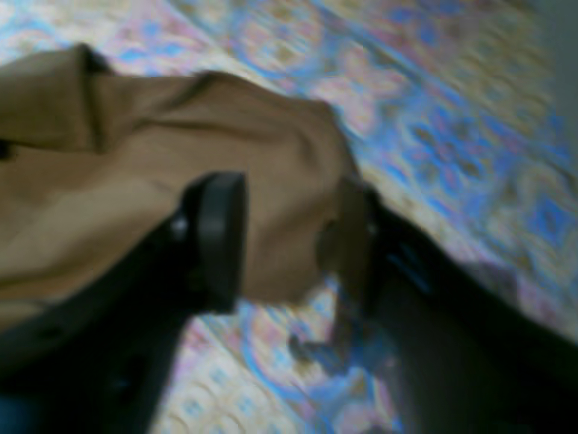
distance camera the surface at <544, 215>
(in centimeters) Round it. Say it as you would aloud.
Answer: twenty-four centimetres
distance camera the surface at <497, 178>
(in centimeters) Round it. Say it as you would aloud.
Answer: twenty-five centimetres
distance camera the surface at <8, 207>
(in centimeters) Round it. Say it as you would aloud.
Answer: twenty-seven centimetres
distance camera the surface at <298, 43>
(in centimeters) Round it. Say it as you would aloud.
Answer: twenty-eight centimetres
